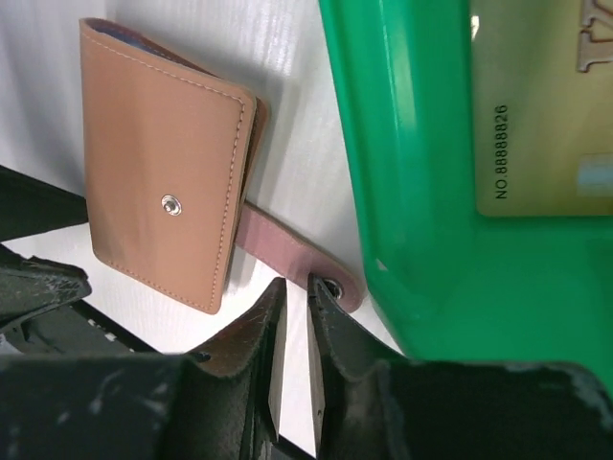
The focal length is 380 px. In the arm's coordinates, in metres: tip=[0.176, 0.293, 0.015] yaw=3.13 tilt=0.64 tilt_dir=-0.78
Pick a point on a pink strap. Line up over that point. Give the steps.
Pink strap: at (262, 237)
Going straight down, the gripper lands at: (303, 277)
Offset right in the image ≈ -0.017 m
Offset up in the image ≈ 0.015 m
Image right, in the arm's axes = (cos(yaw), sin(yaw)) = (cos(3.13), sin(3.13)) = (-1.000, 0.012)
Image up, in the arm's axes = (-sin(yaw), cos(yaw)) = (-0.012, -1.000)
Move = offset right × image right + offset up × image up = -0.017 × (-1.000, 0.012) + 0.015 × (-0.012, -1.000) = (0.017, -0.015) m
New position = tip + move = (0.176, 0.293) + (0.017, -0.015) = (0.193, 0.278) m
Length of the move = √(0.017² + (-0.015)²) = 0.023 m
Already lined up (within 0.02 m)? 0.023 ≥ 0.02, so no
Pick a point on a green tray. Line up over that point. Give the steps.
Green tray: at (466, 285)
Going straight down, the gripper lands at: (303, 277)
Offset right in the image ≈ 0.061 m
Offset up in the image ≈ 0.028 m (as if seen from straight overhead; perspective puts the point's pixel below the landing spot)
Image right, in the arm's axes = (cos(yaw), sin(yaw)) = (cos(3.13), sin(3.13)) = (-1.000, 0.012)
Image up, in the arm's axes = (-sin(yaw), cos(yaw)) = (-0.012, -1.000)
Move = offset right × image right + offset up × image up = 0.061 × (-1.000, 0.012) + 0.028 × (-0.012, -1.000) = (-0.061, -0.027) m
New position = tip + move = (0.176, 0.293) + (-0.061, -0.027) = (0.115, 0.266) m
Length of the move = √((-0.061)² + (-0.027)²) = 0.067 m
Already lined up (within 0.02 m)? 0.067 ≥ 0.02, so no
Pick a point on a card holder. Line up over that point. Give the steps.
Card holder: at (173, 131)
Going straight down, the gripper lands at: (303, 277)
Offset right in the image ≈ -0.041 m
Offset up in the image ≈ 0.058 m
Image right, in the arm's axes = (cos(yaw), sin(yaw)) = (cos(3.13), sin(3.13)) = (-1.000, 0.012)
Image up, in the arm's axes = (-sin(yaw), cos(yaw)) = (-0.012, -1.000)
Move = offset right × image right + offset up × image up = -0.041 × (-1.000, 0.012) + 0.058 × (-0.012, -1.000) = (0.040, -0.058) m
New position = tip + move = (0.176, 0.293) + (0.040, -0.058) = (0.216, 0.235) m
Length of the move = √(0.040² + (-0.058)²) = 0.070 m
Already lined up (within 0.02 m)? 0.070 ≥ 0.02, so no
